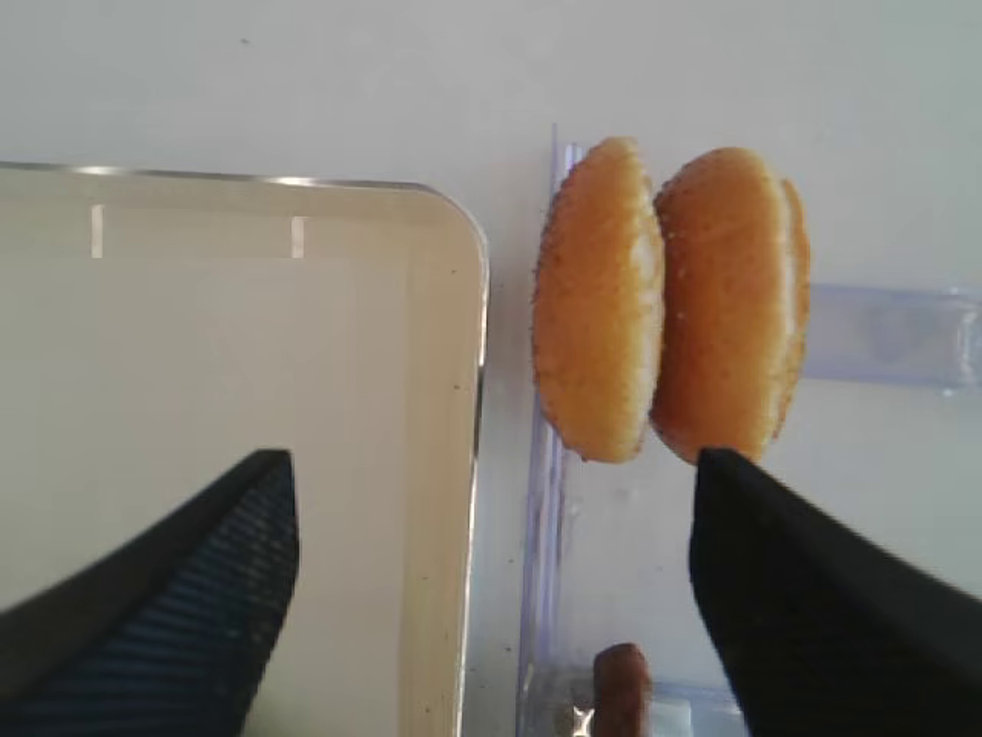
**Question:** Let me know the length of the bun near (599, 313). Use centimetres.
**Answer:** It comes to about 8.5 cm.

**Question:** What depth does the camera see the bun near (599, 313) at in centimetres?
**Answer:** It's about 17.6 cm away.

